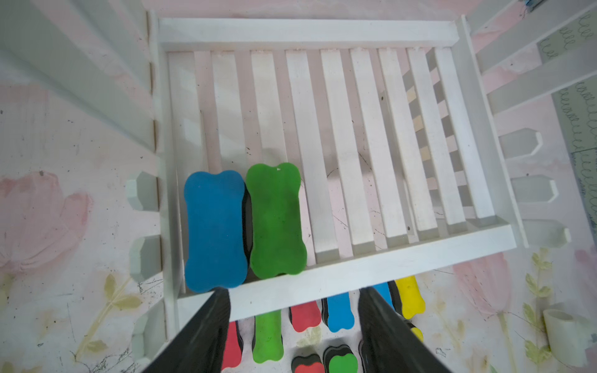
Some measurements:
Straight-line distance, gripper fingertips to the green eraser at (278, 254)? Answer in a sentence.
From the end effector fingertips to the green eraser at (278, 254) it is 44 mm.
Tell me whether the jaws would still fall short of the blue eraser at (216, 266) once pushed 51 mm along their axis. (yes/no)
No
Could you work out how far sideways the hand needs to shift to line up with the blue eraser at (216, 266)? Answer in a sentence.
With respect to the gripper tips, the lateral displacement of the blue eraser at (216, 266) is 49 mm left.
